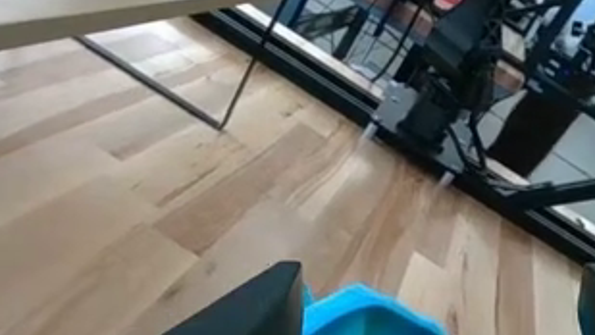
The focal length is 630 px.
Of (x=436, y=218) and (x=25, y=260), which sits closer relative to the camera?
(x=25, y=260)

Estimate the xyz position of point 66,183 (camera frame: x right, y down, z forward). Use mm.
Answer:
(-146, 11, 429)

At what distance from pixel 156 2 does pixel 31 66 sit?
239mm

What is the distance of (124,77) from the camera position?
1.930 feet

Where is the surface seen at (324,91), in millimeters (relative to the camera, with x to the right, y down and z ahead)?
(36, -94, 785)

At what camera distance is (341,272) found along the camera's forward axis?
1.597 ft

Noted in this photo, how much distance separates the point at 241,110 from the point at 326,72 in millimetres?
213

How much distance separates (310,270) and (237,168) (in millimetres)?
126

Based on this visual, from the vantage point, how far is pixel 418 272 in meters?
0.540

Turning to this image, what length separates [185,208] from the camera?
1.521 ft

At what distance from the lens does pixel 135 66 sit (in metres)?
0.617

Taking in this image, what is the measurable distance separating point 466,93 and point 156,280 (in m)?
0.477

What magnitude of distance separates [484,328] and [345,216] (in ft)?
0.515

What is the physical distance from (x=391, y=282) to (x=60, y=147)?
266 millimetres

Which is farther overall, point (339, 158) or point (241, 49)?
point (241, 49)

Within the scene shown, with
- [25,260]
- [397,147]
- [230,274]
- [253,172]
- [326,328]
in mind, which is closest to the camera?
[326,328]

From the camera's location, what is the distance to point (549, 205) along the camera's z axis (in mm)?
733

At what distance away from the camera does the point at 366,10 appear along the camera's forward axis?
72.10 inches

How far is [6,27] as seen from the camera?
0.807 ft

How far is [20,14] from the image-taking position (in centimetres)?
25.5

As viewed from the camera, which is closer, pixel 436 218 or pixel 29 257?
pixel 29 257

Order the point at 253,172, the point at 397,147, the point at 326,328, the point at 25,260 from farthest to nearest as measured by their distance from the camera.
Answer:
the point at 397,147 → the point at 253,172 → the point at 25,260 → the point at 326,328

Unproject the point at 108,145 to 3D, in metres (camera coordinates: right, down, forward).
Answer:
(-0.136, -0.016, 0.488)
